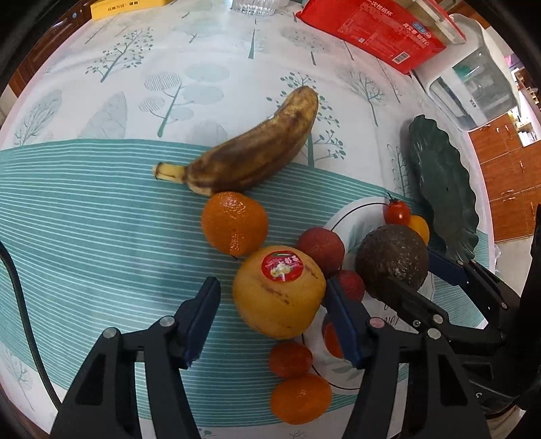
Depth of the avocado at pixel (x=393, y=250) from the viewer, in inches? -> 4.9 inches
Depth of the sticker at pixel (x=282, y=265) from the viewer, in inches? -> 3.8 inches
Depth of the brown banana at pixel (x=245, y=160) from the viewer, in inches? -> 4.7 inches
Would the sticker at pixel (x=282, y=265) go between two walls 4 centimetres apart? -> Yes
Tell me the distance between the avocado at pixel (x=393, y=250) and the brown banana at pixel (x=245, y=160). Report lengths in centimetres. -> 11.4 centimetres
